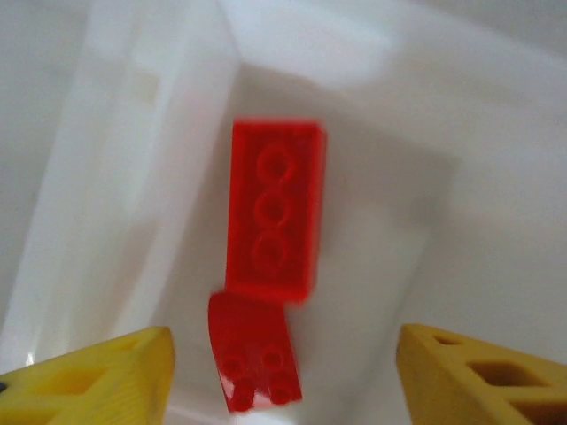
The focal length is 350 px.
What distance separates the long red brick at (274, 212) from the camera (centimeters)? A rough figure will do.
12 cm
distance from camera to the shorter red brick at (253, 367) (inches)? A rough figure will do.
5 in
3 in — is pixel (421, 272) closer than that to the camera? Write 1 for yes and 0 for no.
0
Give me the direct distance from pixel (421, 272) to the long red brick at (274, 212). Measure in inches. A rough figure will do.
3 in
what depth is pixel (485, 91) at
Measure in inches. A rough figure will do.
6 in
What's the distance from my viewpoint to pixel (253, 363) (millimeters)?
138 mm
